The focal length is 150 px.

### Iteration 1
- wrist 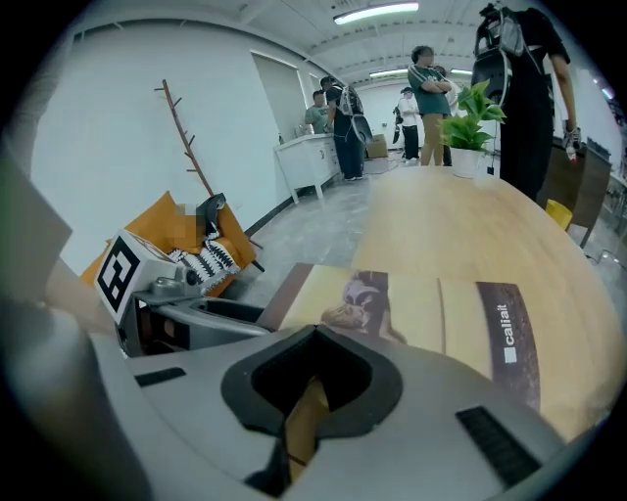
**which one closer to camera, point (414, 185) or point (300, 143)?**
Point (414, 185).


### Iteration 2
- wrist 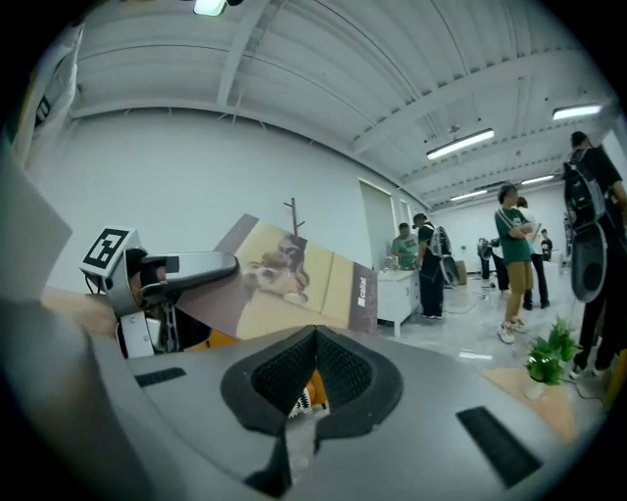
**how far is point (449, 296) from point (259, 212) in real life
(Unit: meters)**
4.08 m.

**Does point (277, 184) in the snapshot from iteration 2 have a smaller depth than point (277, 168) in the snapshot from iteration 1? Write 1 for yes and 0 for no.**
1

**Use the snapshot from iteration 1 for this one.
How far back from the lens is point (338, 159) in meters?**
2.16 m.

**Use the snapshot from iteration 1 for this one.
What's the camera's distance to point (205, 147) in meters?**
1.03 m.

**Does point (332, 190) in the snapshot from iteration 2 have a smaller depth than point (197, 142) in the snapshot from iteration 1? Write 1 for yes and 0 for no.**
0

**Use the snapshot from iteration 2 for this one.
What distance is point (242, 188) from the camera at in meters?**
1.31 m.

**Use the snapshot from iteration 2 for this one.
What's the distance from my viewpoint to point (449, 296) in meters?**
2.59 m.

